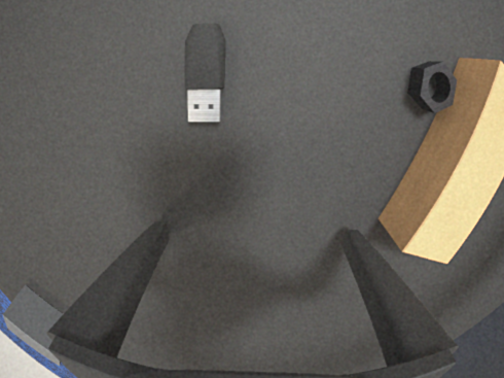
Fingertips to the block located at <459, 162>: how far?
roughly 9.2 cm

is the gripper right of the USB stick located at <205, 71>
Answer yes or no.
yes

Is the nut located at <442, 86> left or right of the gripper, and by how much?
8.1 cm to the right

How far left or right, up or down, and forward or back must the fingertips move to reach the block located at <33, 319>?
19.4 cm to the left, then 9.6 cm down, then 2.3 cm back

